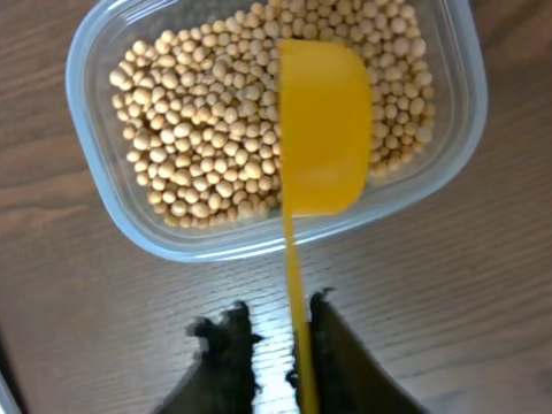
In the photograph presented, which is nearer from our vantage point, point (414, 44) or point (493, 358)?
point (414, 44)

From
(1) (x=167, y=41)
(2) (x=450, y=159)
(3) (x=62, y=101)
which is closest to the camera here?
(2) (x=450, y=159)

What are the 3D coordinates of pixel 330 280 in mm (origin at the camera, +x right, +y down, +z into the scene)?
(33, 45, 230)

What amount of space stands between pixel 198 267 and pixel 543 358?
0.715ft

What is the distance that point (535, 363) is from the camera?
0.228 meters

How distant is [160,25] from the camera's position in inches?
6.34

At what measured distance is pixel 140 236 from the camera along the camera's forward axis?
0.157 m

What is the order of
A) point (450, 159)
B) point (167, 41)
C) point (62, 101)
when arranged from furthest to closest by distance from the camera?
point (62, 101)
point (167, 41)
point (450, 159)

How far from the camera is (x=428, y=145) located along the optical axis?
159 millimetres

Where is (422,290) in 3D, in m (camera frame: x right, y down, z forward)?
(0.089, 0.050, 0.227)

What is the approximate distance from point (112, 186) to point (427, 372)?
213 millimetres

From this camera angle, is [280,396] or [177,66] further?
[280,396]

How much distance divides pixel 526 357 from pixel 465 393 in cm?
4.3

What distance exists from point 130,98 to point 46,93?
0.096 m

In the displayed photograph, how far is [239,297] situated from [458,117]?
6.25 inches

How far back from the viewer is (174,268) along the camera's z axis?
23.6 cm

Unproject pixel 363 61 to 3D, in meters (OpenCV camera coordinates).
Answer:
(0.039, -0.065, 0.166)

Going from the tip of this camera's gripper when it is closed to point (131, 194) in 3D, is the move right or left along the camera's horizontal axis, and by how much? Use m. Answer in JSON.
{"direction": "left", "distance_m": 0.061}

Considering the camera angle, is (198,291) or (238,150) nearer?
(238,150)

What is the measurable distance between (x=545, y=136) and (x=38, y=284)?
32.4cm

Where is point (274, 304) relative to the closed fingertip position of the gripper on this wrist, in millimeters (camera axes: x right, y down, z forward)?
(1, 27, 140)

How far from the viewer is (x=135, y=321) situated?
24.3 cm

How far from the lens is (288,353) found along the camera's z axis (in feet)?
0.781

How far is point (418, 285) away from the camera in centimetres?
22.7

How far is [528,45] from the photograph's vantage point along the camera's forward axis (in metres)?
0.205

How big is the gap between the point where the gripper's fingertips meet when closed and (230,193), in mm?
90

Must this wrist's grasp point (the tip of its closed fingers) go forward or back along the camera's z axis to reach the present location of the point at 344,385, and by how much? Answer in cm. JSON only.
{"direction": "back", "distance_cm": 3.6}
